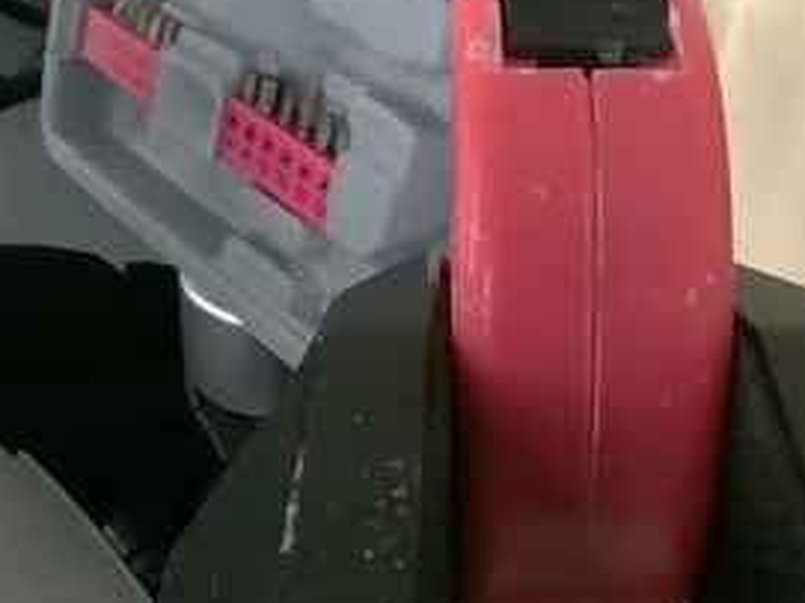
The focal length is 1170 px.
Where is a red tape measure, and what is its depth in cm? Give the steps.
Location: (589, 286)
Edges: (450, 261), (732, 261)
Size in pixels = 732 - 450 = 282 px
Actual size: about 1.8 cm
Distance from the camera = focal length * actual size / size in pixels = 1170 * 1.8 / 282 = 7.5 cm
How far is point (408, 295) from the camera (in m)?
0.081
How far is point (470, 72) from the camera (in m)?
0.077
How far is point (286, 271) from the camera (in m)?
0.281
